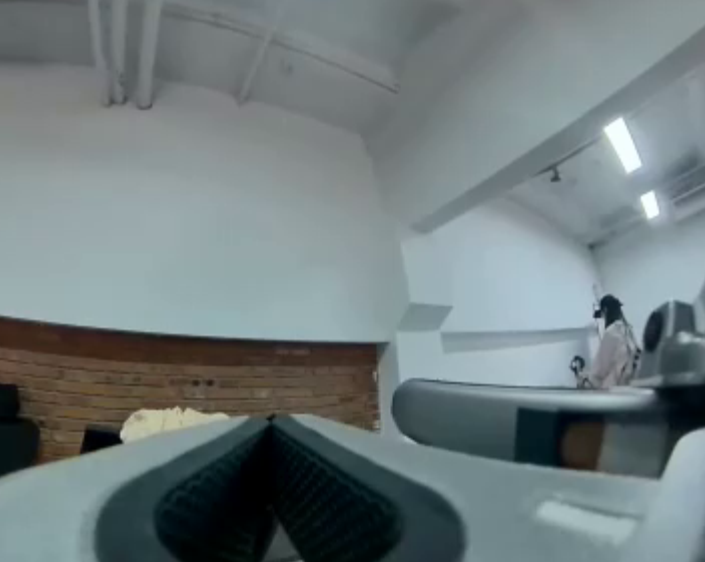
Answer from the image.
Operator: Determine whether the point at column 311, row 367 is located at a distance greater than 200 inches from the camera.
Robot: no
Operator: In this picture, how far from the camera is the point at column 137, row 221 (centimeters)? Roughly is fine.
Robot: 123 centimeters
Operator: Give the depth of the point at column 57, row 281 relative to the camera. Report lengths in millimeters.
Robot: 938 millimeters
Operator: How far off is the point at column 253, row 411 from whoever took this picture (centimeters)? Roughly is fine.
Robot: 146 centimeters
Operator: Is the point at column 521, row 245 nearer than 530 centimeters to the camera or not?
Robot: yes
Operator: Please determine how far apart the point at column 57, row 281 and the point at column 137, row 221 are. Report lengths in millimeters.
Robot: 493 millimeters
